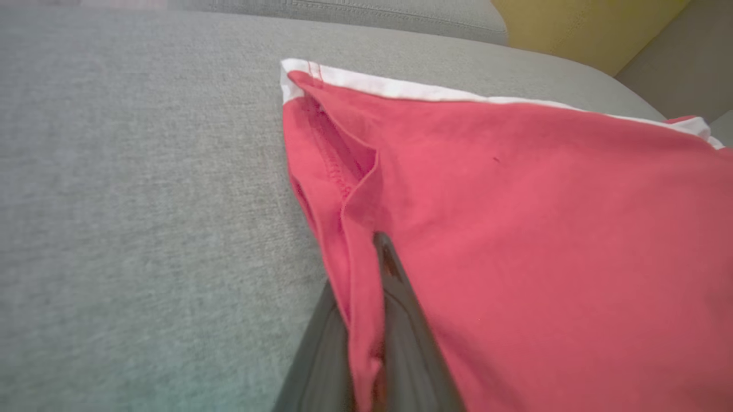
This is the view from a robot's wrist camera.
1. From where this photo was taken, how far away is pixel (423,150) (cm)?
14.7 cm
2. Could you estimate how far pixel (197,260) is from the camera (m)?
0.093 m
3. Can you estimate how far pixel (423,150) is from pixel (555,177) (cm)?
7.7 cm
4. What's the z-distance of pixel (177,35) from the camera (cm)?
16.3 cm
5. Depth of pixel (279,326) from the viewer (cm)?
8.9 cm
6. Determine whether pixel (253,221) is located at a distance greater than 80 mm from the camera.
Yes
